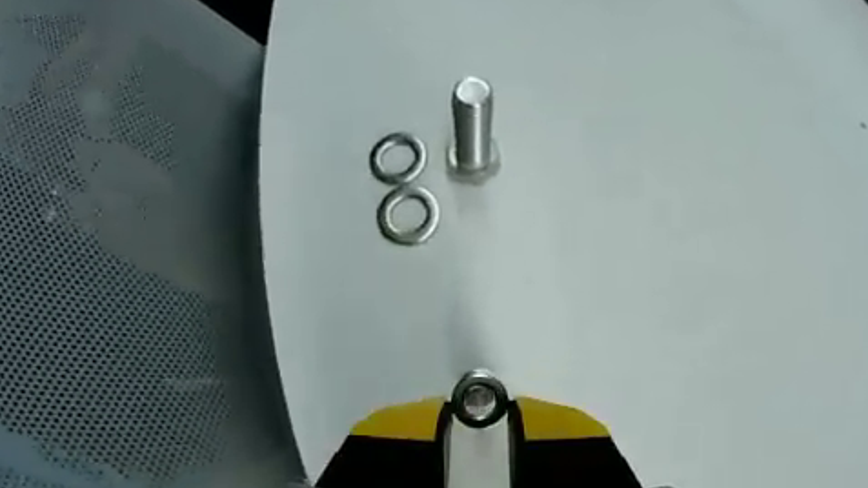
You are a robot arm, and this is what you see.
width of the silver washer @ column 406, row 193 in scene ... 1.4 inches
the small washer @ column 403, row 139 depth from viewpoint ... 9.4 inches
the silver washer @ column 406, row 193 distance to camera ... 8.8 inches
